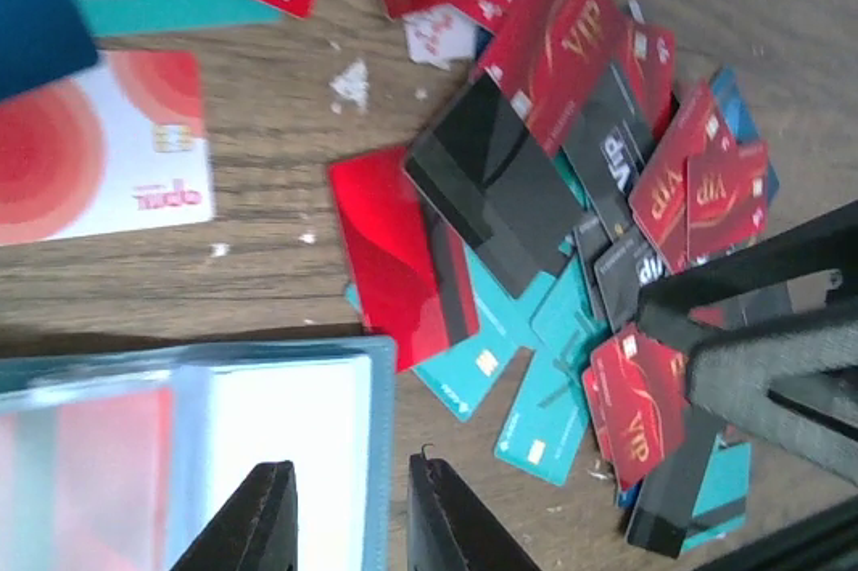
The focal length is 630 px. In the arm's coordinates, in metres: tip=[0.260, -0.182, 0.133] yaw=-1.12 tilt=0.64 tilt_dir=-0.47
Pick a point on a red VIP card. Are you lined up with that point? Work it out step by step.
Red VIP card: pixel (409, 266)
Spot straight below the gripper: (163, 360)
Error right in the picture ≈ 0.098 m
Error up in the picture ≈ 0.025 m
Picture right, in the arm's axes = (cos(yaw), sin(yaw)) = (cos(-1.12), sin(-1.12)) = (0.436, -0.900)
Picture up, in the arm's axes = (-sin(yaw), cos(yaw)) = (0.900, 0.436)
Move = error right × picture right + error up × picture up = 0.098 × (0.436, -0.900) + 0.025 × (0.900, 0.436) = (0.065, -0.077) m
Target = tip + move = (0.260, -0.182) + (0.065, -0.077) = (0.325, -0.259) m
Distance to move = √(0.065² + (-0.077)²) = 0.101 m
Lined up (within 0.02 m)? 0.101 ≥ 0.02, so no
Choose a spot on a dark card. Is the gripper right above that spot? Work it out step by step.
Dark card: pixel (477, 164)
Spot straight below the gripper: (163, 360)
Error right in the picture ≈ 0.128 m
Error up in the picture ≈ 0.066 m
Picture right, in the arm's axes = (cos(yaw), sin(yaw)) = (cos(-1.12), sin(-1.12)) = (0.436, -0.900)
Picture up, in the arm's axes = (-sin(yaw), cos(yaw)) = (0.900, 0.436)
Move = error right × picture right + error up × picture up = 0.128 × (0.436, -0.900) + 0.066 × (0.900, 0.436) = (0.115, -0.086) m
Target = tip + move = (0.260, -0.182) + (0.115, -0.086) = (0.375, -0.268) m
Distance to move = √(0.115² + (-0.086)²) = 0.144 m
Lined up (within 0.02 m)? 0.144 ≥ 0.02, so no
